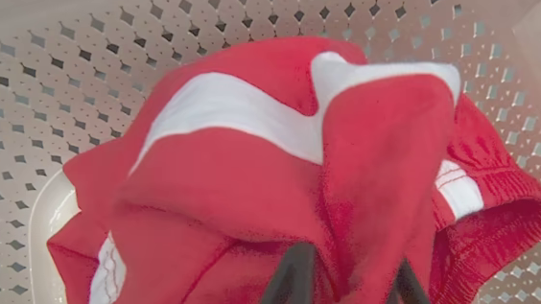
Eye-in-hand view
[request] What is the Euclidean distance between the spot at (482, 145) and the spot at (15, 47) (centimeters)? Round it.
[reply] approximately 18 cm
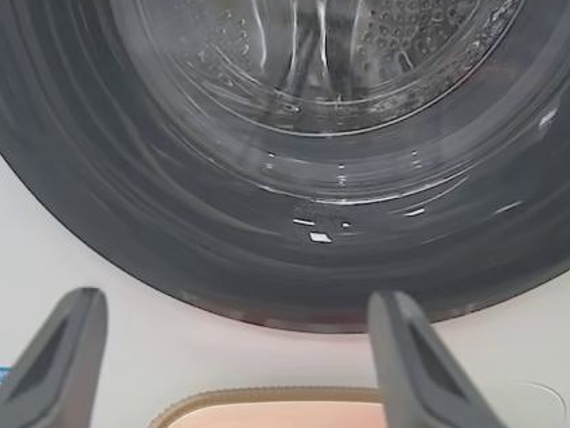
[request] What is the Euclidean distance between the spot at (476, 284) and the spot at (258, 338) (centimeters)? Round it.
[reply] approximately 17 cm
